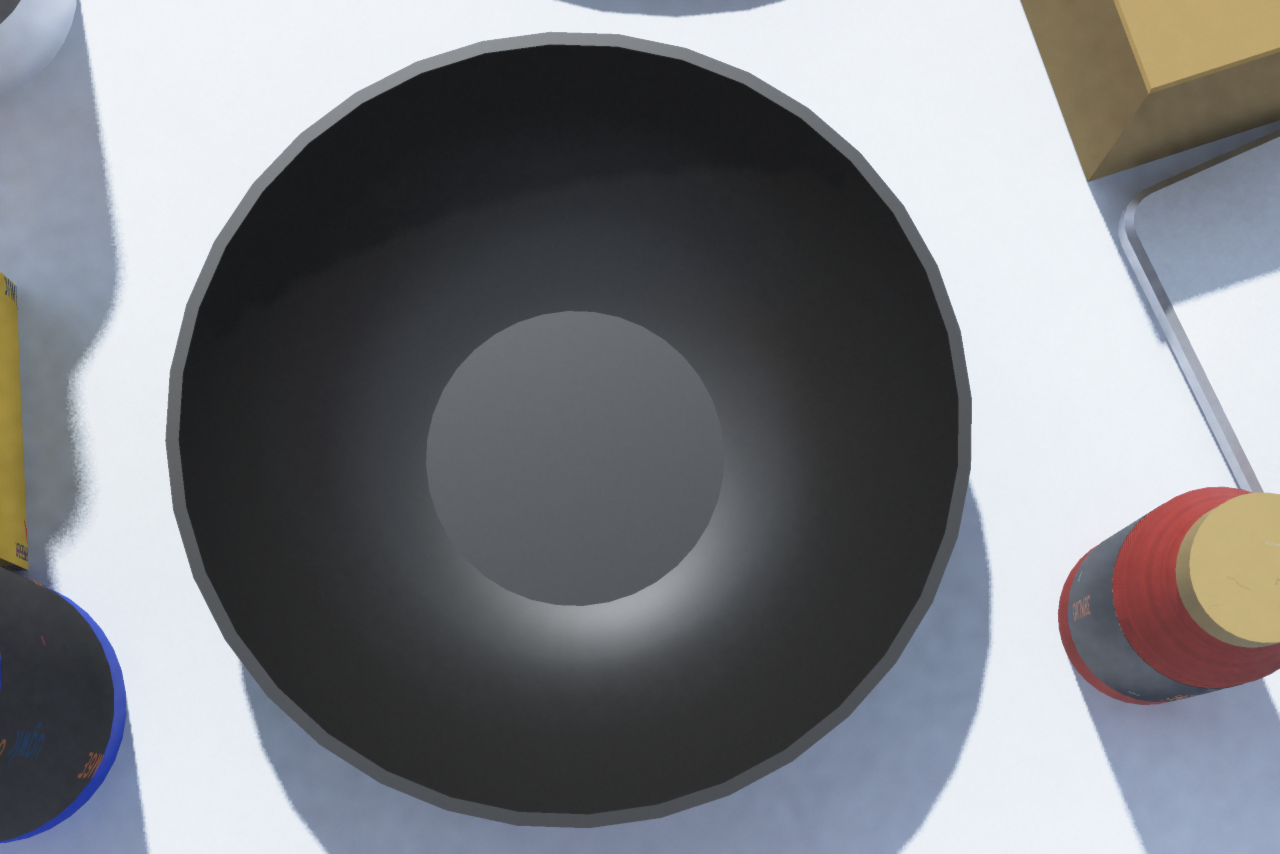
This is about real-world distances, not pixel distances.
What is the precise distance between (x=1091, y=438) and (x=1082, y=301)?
35 mm

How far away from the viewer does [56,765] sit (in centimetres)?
55.7

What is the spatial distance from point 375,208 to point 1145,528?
0.651ft

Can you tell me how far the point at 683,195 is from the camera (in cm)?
61.4

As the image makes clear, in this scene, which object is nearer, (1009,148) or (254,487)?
(254,487)

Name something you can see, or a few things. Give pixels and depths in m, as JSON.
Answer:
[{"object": "bowl", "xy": [569, 429], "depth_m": 0.623}]

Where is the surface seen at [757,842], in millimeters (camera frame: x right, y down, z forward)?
(28, 101, 611)

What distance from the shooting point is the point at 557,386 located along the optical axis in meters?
0.624

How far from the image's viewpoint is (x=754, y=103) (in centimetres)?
58.3

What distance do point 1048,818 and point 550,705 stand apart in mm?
124

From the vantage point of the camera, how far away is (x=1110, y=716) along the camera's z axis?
0.616m

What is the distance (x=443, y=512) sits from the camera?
61.9 cm

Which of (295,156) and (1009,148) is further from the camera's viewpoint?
(1009,148)

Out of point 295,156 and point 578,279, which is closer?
point 295,156

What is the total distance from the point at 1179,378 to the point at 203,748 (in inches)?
10.13

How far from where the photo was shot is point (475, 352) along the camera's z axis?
0.626 m

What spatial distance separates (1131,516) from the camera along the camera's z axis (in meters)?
0.624

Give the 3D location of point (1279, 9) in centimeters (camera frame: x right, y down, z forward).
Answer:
(14.2, -9.3, 56.3)
